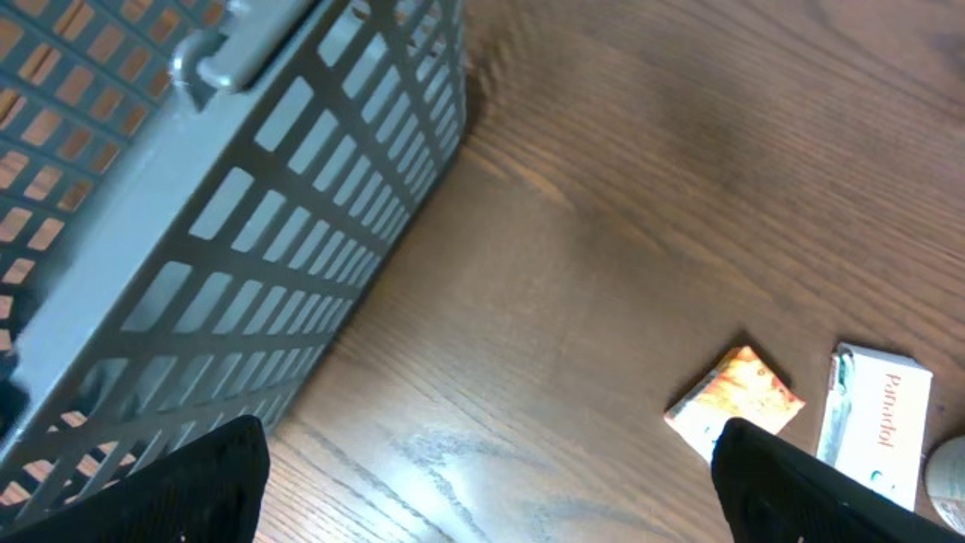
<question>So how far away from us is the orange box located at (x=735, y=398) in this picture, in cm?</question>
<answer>about 32.5 centimeters</answer>
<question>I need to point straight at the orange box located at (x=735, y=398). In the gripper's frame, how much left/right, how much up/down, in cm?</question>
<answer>right: 16.6 centimeters, then down: 14.7 centimeters</answer>
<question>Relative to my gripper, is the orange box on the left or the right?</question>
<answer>right</answer>
